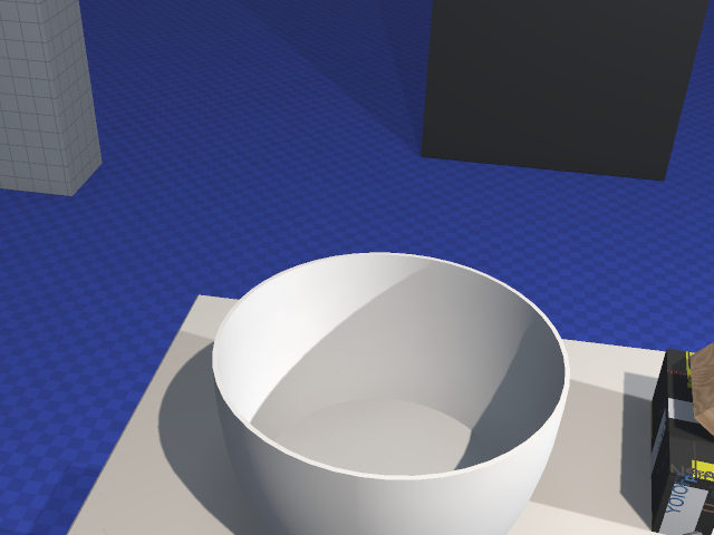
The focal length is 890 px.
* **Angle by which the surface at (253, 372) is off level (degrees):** 81°
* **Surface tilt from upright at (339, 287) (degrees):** 3°
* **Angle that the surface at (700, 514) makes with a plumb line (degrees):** 0°
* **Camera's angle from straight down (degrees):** 57°
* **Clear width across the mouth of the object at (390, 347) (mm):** 177 mm
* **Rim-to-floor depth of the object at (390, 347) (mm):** 100 mm
